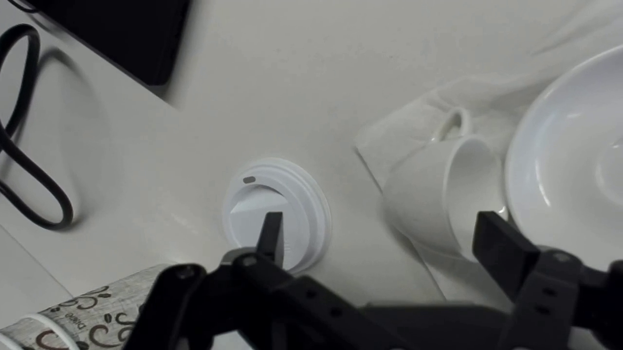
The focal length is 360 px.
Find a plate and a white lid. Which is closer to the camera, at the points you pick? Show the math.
Plate: at (565, 149), depth ≈ 18.0 cm
White lid: at (273, 186), depth ≈ 25.2 cm
Compare the depths: 18.0 < 25.2
Answer: plate
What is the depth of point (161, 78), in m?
0.29
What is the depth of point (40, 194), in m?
0.43
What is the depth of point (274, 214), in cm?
14.9
